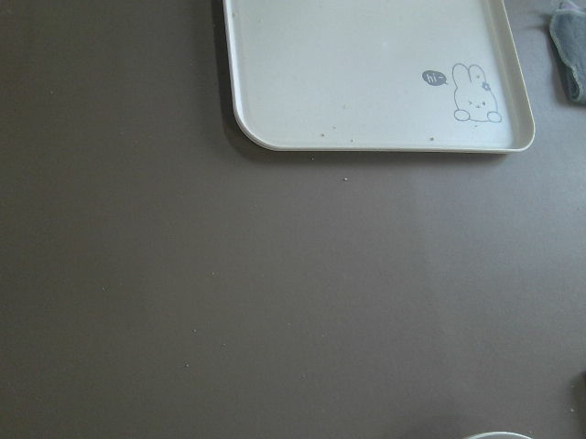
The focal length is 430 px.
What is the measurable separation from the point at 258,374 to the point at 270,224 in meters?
0.107

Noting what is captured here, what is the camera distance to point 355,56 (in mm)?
385

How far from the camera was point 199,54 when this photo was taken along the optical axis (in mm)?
332

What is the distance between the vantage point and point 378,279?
342mm

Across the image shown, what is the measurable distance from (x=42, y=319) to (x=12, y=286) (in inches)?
1.05

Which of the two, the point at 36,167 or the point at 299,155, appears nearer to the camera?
the point at 36,167

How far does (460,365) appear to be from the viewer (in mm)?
350

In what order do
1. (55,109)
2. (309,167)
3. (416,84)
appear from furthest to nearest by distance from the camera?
(416,84), (309,167), (55,109)

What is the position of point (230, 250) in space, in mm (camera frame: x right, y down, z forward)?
(-45, 20, 306)

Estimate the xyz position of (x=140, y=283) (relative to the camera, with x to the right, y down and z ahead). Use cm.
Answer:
(-10.1, 4.1, 28.0)

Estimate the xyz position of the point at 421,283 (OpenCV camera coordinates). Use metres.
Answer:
(0.107, 0.052, 0.355)

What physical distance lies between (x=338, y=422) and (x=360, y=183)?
0.606ft

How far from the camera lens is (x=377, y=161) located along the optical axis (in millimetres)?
368

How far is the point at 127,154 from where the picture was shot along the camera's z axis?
0.296 m

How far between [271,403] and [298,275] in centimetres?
9.1

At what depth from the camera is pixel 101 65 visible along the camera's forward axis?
0.304 m

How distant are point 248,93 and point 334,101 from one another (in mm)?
76

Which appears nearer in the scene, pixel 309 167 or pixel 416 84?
pixel 309 167

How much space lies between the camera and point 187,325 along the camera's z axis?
11.19 inches

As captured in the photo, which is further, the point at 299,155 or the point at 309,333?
the point at 299,155

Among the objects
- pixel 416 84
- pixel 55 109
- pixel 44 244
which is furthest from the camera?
pixel 416 84

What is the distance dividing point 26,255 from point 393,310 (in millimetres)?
261

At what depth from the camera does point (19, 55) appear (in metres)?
0.286
